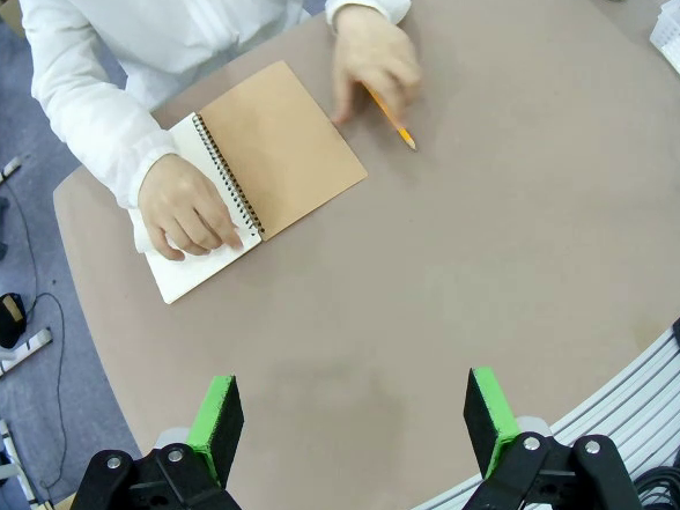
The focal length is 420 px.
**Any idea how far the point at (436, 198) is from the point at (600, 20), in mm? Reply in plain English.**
The distance from the point at (436, 198) to the point at (600, 20) is 401 millimetres.

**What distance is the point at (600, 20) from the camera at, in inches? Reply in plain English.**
The distance between the lens and the point at (600, 20) is 18.3 inches.

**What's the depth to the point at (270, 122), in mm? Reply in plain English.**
Along the camera's viewing axis, the point at (270, 122) is 496 millimetres out.

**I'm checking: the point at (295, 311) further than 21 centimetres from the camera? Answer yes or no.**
Yes.

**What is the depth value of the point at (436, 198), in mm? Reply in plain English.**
In this image, the depth of the point at (436, 198) is roughly 452 millimetres.

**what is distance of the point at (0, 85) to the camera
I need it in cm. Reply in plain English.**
The z-distance from the camera to the point at (0, 85) is 182.0 centimetres.

